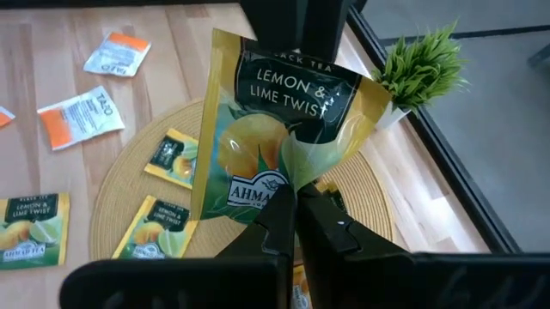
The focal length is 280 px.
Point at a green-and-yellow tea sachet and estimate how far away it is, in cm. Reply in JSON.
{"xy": [33, 215], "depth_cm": 28.6}
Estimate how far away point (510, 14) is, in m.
2.613
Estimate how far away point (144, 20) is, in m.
0.447
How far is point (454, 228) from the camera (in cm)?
40.7
